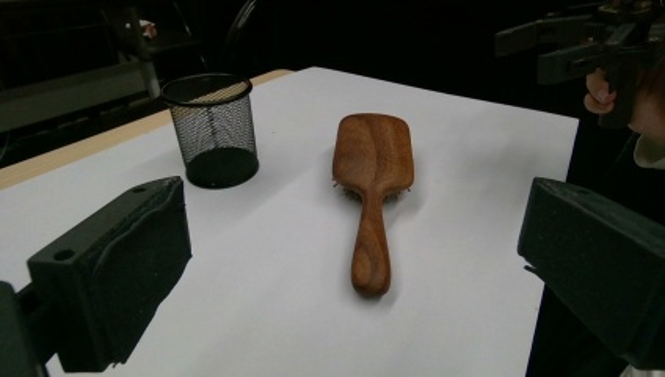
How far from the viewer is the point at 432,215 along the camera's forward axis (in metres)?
0.337

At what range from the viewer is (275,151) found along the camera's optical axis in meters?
0.436

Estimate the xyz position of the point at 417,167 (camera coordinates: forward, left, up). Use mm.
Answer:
(411, -103, 25)

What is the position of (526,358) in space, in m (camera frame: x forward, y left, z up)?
(0.221, -0.127, -0.112)

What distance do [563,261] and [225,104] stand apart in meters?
0.302

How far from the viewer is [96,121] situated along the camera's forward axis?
1.887 m

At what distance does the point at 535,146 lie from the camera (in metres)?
0.461

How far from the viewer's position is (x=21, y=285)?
0.262 metres

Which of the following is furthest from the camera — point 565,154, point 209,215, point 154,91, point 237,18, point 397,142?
point 154,91

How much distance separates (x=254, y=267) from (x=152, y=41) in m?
1.977

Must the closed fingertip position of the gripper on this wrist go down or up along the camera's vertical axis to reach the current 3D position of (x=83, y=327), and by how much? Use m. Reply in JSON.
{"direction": "down", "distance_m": 0.017}

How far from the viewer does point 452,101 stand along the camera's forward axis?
23.34 inches

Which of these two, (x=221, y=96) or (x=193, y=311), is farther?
(x=221, y=96)

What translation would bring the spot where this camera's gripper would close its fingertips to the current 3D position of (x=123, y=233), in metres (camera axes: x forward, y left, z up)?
(-0.045, 0.052, -0.002)

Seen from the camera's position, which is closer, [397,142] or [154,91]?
[397,142]

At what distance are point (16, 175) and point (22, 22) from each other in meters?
1.516

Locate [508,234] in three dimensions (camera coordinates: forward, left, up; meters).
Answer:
(0.316, -0.165, -0.043)

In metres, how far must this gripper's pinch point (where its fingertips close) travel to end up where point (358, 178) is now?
0.215

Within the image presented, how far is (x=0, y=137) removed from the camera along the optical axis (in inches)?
60.55

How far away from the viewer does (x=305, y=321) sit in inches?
9.53

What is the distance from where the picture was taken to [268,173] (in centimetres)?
39.6

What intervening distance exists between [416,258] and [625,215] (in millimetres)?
226

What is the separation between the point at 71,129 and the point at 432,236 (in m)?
2.102

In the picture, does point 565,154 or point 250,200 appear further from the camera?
point 565,154

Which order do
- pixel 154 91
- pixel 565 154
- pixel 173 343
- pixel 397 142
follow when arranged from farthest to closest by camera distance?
1. pixel 154 91
2. pixel 565 154
3. pixel 397 142
4. pixel 173 343

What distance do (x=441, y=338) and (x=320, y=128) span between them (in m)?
0.337

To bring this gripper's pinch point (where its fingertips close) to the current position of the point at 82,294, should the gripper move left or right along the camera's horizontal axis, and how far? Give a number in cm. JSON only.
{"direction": "left", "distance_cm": 5.3}
